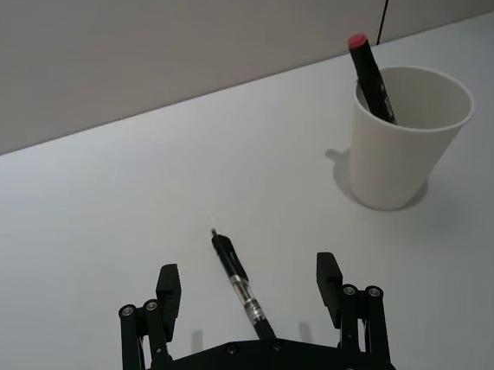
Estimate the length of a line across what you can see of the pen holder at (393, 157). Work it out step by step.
Real size ≈ 12.7 cm
Edges: (351, 190), (435, 70)
Size in pixels = √((435 − 351)² + (190 − 70)²) = 146 px
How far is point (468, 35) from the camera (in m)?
0.546
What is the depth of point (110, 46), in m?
0.399
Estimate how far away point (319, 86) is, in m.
0.476
